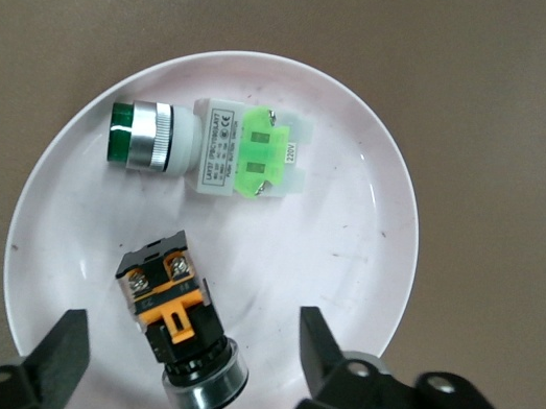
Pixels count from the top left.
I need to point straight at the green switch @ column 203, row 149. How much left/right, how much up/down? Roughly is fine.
Right by 0.00 m; up by 0.07 m.
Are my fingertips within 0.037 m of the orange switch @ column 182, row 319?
Yes.
